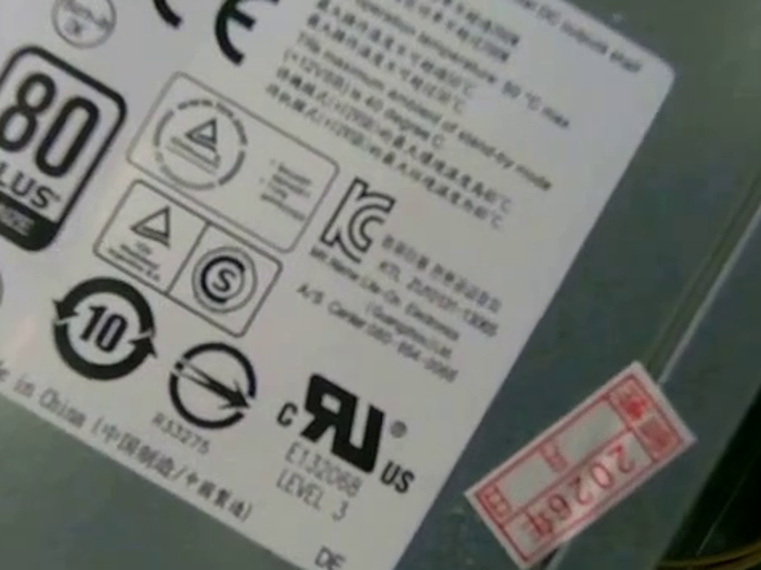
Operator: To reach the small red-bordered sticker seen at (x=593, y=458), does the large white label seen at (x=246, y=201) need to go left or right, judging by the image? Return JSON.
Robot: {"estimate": "right"}
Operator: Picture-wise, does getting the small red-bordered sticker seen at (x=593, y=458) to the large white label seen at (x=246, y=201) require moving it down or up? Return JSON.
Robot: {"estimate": "up"}
